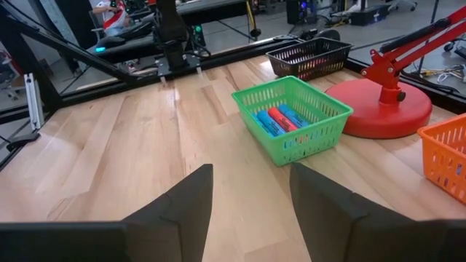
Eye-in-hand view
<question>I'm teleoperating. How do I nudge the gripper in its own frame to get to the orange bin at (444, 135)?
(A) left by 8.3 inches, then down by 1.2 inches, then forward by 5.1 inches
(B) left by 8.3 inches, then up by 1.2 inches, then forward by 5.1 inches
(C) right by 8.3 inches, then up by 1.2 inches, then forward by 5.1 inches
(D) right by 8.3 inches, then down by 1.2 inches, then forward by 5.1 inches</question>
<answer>D</answer>
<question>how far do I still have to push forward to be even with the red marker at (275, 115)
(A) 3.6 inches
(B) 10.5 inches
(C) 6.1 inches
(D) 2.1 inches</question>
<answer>B</answer>
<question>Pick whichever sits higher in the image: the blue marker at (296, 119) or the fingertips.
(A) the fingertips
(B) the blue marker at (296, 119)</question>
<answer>B</answer>
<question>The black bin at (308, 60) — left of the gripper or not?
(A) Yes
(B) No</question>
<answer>B</answer>
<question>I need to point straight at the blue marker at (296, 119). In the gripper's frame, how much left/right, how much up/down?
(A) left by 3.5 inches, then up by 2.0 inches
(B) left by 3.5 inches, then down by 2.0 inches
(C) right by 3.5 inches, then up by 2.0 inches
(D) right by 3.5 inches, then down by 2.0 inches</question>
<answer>D</answer>
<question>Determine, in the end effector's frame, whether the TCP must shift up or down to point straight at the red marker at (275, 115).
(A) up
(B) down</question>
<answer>B</answer>
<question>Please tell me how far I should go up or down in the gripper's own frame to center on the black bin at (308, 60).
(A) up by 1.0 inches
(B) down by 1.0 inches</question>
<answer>A</answer>
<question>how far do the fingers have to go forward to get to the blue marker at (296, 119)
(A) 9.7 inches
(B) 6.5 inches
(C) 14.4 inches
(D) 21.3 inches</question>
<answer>A</answer>
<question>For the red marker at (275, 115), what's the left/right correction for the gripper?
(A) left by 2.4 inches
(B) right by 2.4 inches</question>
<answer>B</answer>
